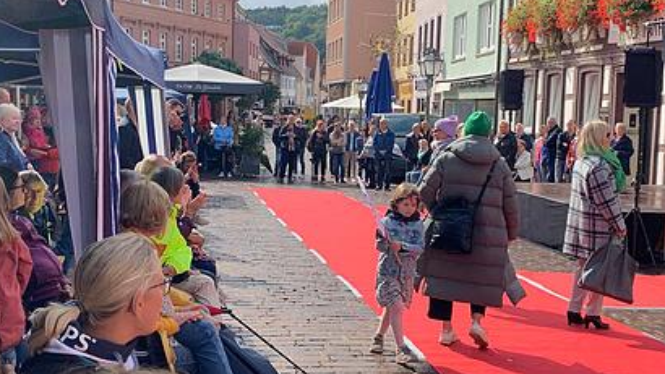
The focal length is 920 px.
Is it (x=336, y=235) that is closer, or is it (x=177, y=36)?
(x=336, y=235)

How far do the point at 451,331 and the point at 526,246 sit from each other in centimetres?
622

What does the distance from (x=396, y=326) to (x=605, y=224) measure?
2.14 meters

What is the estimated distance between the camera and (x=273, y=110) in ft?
219

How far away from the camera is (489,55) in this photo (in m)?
29.1

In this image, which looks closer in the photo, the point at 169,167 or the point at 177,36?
the point at 169,167

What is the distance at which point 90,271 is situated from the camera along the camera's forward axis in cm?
292

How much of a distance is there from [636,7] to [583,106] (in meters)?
4.04

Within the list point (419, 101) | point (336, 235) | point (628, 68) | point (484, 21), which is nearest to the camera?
point (628, 68)

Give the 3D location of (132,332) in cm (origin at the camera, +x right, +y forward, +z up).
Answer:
(-66, 297, -48)

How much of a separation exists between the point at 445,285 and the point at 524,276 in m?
3.93

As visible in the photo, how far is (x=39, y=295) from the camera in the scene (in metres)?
4.65

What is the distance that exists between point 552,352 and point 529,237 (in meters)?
6.75

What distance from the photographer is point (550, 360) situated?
22.9 ft

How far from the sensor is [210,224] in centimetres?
1455

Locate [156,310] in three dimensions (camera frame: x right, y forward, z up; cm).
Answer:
(-58, 302, -41)

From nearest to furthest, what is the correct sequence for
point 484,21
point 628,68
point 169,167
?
point 169,167, point 628,68, point 484,21

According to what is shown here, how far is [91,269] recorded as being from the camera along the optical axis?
9.59 ft

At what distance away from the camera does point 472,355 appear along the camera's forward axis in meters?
7.03

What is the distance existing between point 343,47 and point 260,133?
1606 inches

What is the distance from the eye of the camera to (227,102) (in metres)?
28.3

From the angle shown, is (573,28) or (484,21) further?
(484,21)

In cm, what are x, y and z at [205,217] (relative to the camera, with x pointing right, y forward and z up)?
(-213, 1527, -52)
